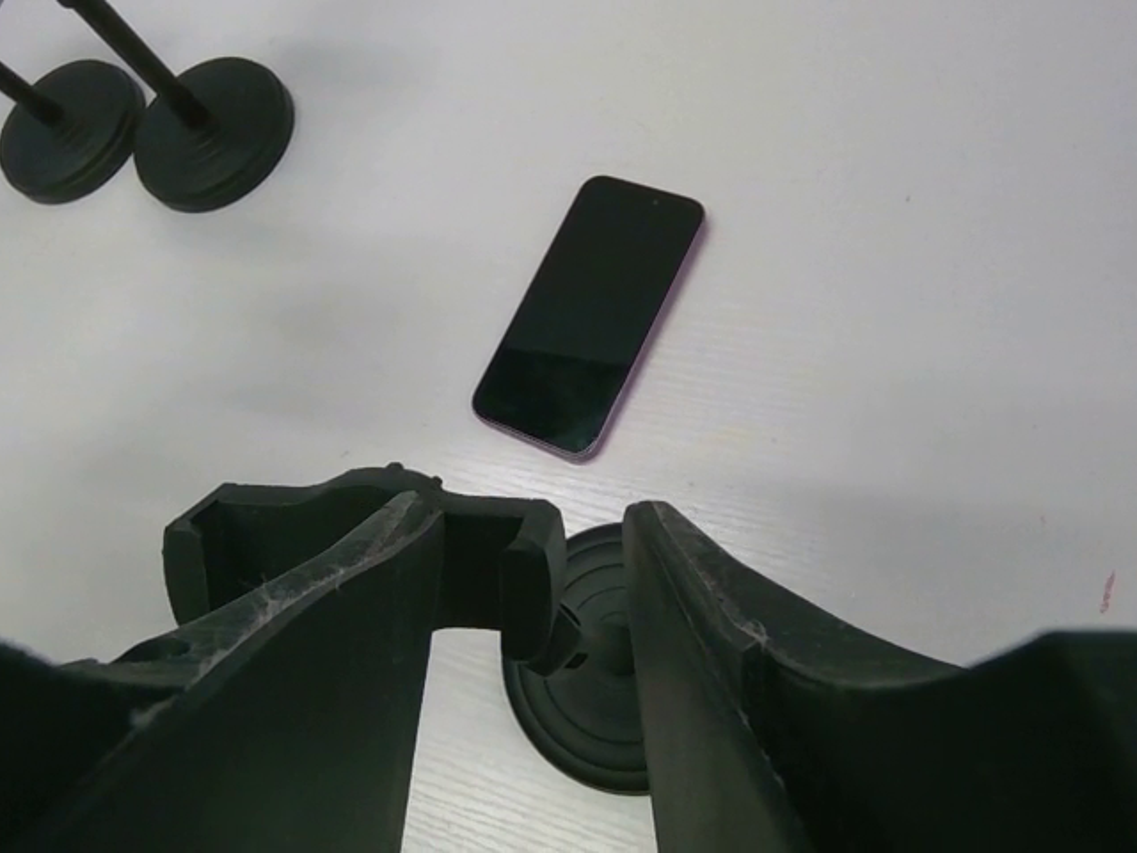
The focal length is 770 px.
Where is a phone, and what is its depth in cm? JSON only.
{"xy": [551, 386], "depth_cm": 37.9}
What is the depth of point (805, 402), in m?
0.350
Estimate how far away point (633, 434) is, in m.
0.366
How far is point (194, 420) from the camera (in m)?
0.435
